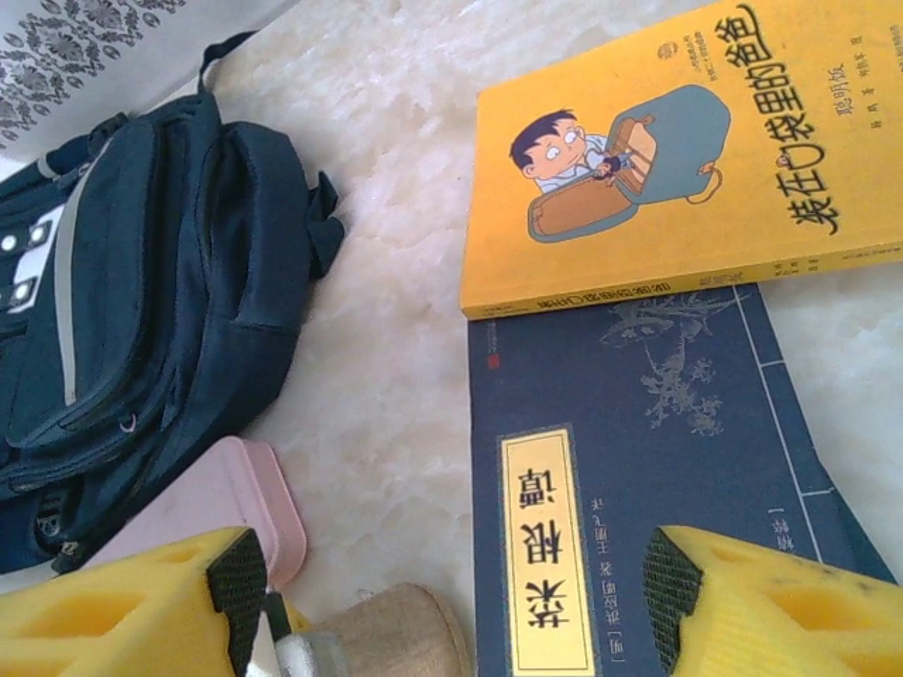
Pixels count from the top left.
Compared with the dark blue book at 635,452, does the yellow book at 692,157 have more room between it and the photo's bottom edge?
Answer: Yes.
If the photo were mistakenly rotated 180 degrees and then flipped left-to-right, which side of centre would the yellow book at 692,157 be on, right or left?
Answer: Right.
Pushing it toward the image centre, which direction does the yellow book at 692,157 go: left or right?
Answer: Left.
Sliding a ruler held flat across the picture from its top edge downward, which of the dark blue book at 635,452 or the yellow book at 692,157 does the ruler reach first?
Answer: The yellow book.
